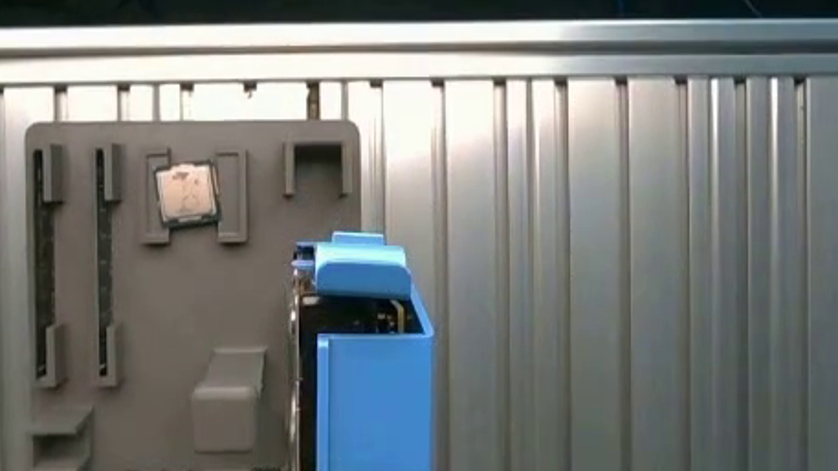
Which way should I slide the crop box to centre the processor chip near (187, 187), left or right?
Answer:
left
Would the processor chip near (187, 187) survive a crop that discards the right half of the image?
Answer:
yes
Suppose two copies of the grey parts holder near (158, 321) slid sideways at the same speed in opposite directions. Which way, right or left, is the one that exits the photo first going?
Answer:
left
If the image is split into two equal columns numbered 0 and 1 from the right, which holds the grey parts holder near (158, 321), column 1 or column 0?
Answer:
column 1
